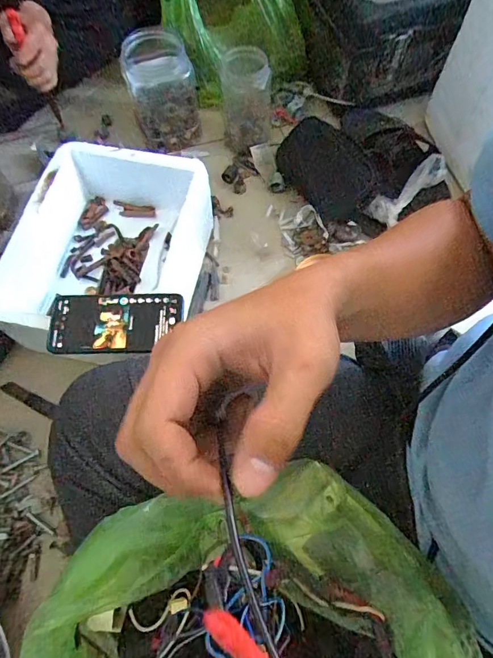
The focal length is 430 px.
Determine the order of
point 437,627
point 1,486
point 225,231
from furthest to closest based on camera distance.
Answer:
point 225,231 → point 1,486 → point 437,627

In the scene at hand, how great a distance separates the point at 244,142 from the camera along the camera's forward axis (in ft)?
2.581

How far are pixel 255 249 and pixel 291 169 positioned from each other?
0.177 meters

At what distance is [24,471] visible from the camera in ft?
1.898

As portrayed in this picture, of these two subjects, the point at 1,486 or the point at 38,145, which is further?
the point at 38,145

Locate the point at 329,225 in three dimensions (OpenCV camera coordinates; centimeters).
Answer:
(14.1, -17.4, 72.0)

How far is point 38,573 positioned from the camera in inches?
20.77

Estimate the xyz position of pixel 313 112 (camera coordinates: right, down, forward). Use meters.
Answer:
(0.123, -0.397, 0.782)

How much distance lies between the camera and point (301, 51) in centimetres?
90.9

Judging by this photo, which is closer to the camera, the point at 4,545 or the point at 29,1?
the point at 4,545

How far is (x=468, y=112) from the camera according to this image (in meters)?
0.724

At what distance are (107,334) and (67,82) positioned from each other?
1.781 ft

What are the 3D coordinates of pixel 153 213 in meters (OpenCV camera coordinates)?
(-0.157, -0.193, 0.717)

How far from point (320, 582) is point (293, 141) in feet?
2.241

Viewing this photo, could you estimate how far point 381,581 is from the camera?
309 millimetres

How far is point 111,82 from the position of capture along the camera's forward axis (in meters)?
0.809

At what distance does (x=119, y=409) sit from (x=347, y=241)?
18.69 inches

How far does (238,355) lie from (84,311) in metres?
0.378

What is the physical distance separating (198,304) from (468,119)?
553 millimetres

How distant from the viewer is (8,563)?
53.1cm

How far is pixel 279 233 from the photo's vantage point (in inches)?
28.82

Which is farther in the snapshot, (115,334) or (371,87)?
(371,87)

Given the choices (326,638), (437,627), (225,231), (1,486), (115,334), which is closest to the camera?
(437,627)
